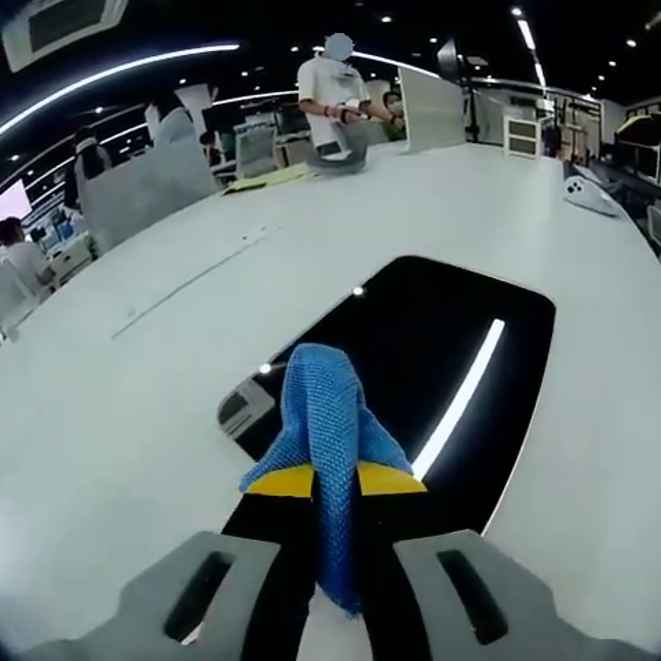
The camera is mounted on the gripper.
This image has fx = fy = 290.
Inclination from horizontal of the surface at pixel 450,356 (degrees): 1
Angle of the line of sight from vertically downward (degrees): 50
